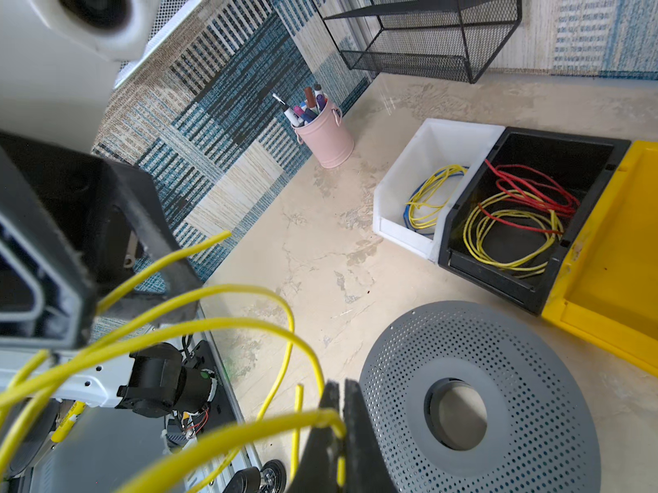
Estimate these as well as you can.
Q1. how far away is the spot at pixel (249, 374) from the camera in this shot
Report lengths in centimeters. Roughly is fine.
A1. Estimated at 49 cm.

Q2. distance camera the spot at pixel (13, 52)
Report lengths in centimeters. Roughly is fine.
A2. Approximately 10 cm.

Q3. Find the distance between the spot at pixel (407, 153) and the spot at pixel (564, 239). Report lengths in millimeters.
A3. Best guess: 234 mm.

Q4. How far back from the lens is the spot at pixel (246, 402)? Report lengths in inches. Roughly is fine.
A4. The spot at pixel (246, 402) sits about 18 in away.

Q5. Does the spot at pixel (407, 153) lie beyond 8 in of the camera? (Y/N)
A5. Y.

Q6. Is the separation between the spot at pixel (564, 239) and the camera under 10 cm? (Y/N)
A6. N.

